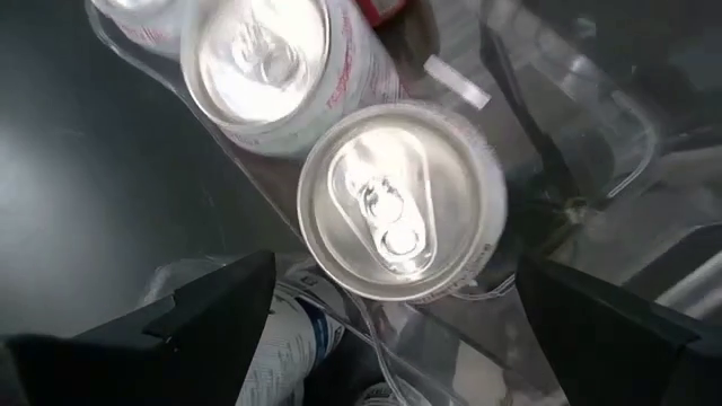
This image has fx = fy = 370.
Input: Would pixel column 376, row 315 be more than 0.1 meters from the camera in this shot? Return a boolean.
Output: True
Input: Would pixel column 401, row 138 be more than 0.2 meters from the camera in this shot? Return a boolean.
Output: False
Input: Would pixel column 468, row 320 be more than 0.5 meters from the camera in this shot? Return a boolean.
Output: False
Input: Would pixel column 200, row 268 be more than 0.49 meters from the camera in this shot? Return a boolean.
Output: False
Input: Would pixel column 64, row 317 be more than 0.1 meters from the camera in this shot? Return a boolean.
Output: True
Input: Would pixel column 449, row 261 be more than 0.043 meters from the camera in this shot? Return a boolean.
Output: True
